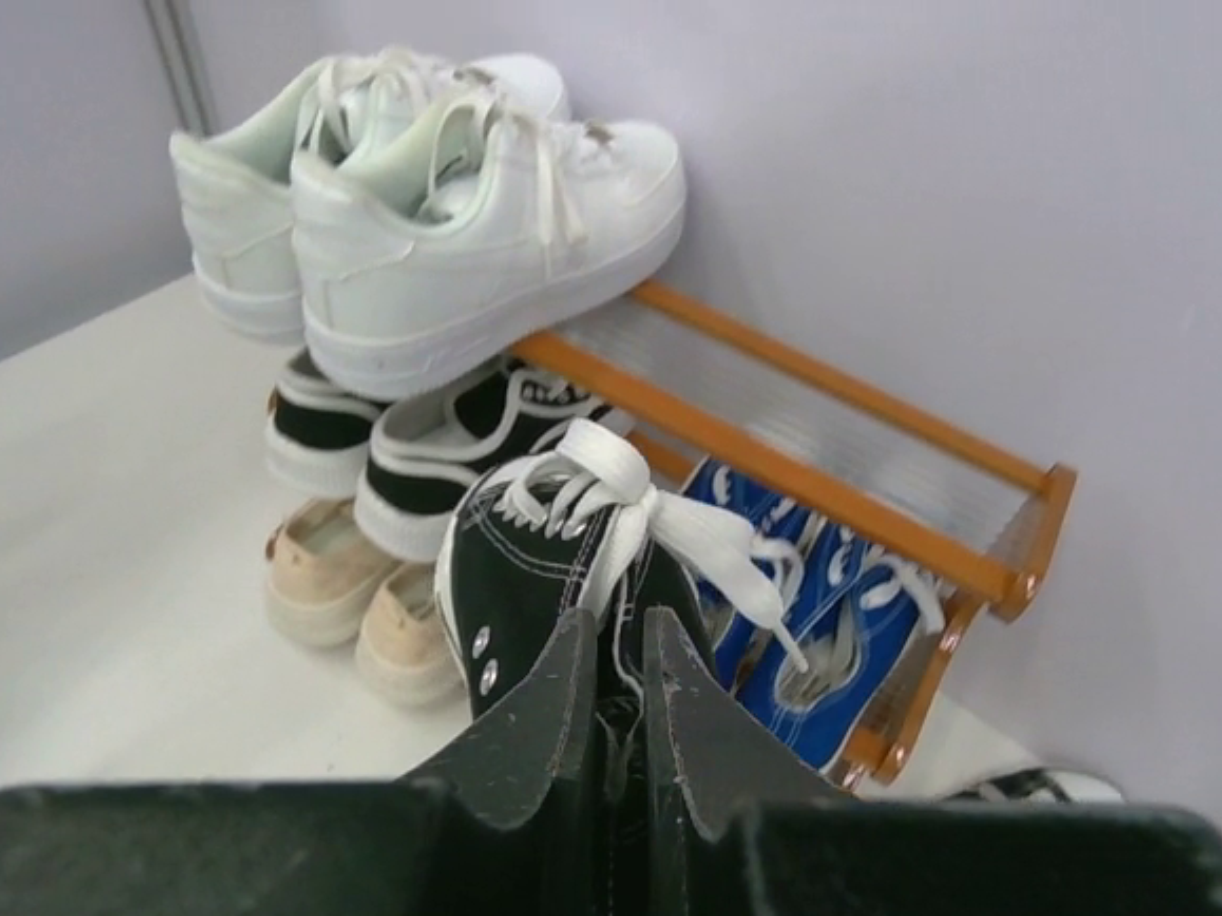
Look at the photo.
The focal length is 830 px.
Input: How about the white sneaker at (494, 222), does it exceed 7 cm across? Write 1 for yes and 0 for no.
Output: 1
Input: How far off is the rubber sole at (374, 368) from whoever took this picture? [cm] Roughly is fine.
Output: roughly 41 cm
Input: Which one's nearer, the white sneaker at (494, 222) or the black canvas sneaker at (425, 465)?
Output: the white sneaker
